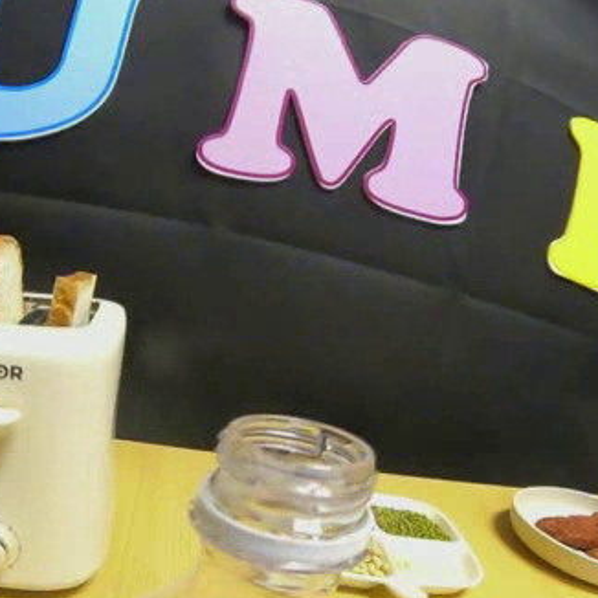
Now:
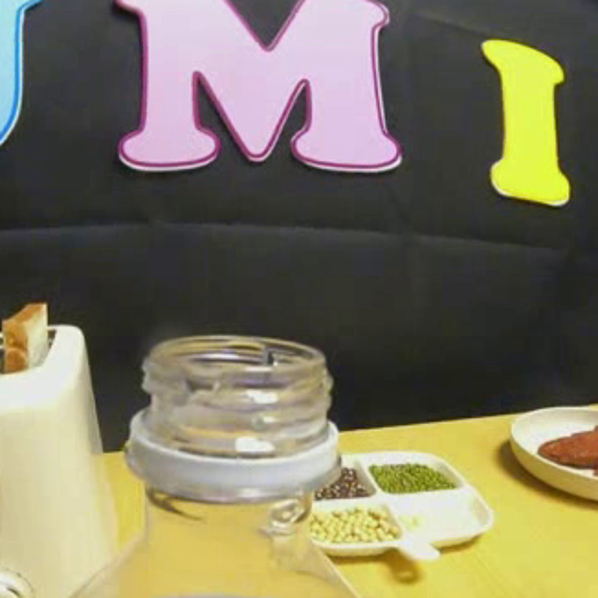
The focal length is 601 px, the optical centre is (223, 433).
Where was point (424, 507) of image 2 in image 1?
[418, 552]
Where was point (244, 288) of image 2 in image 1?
[286, 309]
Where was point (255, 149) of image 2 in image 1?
[329, 177]
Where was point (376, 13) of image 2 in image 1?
[476, 68]
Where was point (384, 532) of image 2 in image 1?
[375, 568]
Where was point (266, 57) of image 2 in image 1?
[361, 90]
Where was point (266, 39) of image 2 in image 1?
[365, 72]
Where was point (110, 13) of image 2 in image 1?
[223, 15]
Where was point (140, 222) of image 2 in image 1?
[201, 223]
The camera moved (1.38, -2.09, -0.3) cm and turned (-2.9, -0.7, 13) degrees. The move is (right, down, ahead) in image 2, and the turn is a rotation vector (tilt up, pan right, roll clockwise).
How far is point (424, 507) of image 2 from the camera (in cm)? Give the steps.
Same point in image 1: (418, 552)
Lens distortion: too large to triangulate
Depth by eye ≈ 43.7 cm
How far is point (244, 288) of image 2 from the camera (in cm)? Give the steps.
Same point in image 1: (286, 309)
Lens distortion: too large to triangulate
Depth by eye ≈ 65.2 cm
